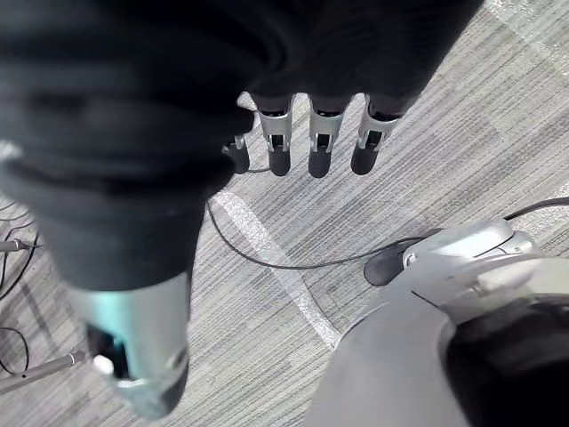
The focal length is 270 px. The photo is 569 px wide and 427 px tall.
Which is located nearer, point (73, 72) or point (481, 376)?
point (73, 72)

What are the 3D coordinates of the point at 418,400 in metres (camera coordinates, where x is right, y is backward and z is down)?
(0.055, -0.104, 0.069)

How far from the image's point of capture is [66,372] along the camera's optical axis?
84.7 centimetres

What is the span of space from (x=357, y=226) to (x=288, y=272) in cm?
19.9

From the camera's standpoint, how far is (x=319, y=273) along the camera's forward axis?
642mm

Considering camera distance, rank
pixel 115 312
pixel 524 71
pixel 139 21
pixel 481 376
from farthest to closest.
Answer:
pixel 524 71 → pixel 481 376 → pixel 115 312 → pixel 139 21

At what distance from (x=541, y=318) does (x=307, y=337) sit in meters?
0.584

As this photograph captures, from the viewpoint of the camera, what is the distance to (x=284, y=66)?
0.065 meters

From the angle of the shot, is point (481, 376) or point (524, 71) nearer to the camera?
point (481, 376)

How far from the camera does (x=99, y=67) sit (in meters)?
0.039

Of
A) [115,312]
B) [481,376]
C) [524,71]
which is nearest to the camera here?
[115,312]

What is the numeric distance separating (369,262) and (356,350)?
470 millimetres

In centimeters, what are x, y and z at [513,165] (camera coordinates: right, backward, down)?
(46.8, -53.2, -11.4)

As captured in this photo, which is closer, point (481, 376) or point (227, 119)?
point (227, 119)

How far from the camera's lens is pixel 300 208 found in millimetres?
653

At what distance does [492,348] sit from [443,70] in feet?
2.106

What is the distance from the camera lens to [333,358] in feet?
0.635

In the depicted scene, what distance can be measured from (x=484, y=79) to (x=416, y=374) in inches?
26.29

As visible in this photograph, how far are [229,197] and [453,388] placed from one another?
64.8 cm

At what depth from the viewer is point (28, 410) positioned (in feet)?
2.937

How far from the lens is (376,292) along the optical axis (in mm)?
607

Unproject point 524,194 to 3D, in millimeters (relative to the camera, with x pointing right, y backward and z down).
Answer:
(486, -526, -55)

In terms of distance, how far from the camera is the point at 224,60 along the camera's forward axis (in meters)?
0.049
